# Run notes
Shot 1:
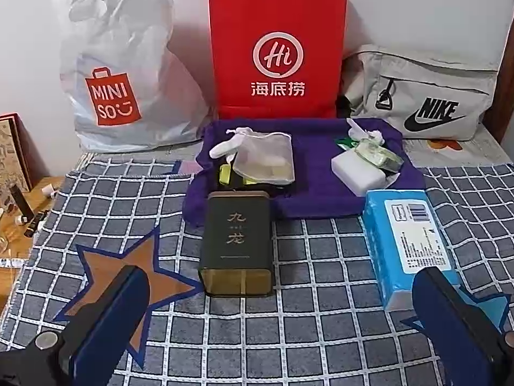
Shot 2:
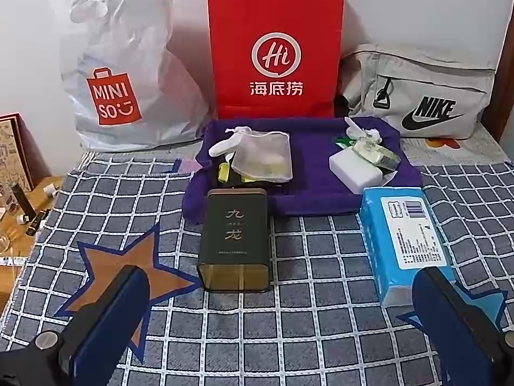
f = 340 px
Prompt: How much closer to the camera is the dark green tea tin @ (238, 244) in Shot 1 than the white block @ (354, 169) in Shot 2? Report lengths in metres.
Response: 0.152 m

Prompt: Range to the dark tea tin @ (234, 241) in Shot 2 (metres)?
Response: 0.369 m

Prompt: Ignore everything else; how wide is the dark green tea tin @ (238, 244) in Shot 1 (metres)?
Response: 0.081 m

